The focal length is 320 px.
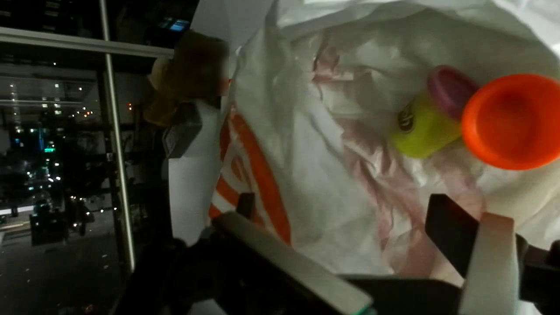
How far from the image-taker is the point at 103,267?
10.312ft

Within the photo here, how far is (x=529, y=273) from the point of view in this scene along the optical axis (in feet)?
0.291

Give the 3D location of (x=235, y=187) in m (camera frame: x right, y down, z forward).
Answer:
(-0.053, 0.031, 0.366)

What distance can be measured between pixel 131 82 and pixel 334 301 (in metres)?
3.406

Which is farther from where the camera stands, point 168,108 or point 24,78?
point 24,78

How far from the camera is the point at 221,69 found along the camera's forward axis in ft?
1.618

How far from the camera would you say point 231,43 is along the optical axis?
503 millimetres

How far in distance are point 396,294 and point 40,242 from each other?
12.155 ft

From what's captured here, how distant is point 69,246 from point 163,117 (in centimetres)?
317.8

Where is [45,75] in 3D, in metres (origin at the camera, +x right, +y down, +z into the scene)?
(-2.282, -0.811, 3.105)

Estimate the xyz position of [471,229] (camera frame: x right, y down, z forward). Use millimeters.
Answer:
(75, 28, 128)

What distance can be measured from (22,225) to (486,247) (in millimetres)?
3695

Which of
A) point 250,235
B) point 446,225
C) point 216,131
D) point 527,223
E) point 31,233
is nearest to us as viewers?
point 250,235

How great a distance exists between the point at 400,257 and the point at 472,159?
0.099 meters

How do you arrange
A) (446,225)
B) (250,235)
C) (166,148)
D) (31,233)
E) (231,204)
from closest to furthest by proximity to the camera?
(250,235), (446,225), (231,204), (166,148), (31,233)

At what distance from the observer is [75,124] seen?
3.180 m

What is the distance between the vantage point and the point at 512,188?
22.8cm

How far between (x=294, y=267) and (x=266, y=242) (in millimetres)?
16

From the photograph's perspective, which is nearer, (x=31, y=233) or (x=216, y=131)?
(x=216, y=131)

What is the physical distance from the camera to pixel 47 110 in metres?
3.079

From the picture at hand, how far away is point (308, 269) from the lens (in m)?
0.088

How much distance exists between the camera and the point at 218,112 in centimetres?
53.3
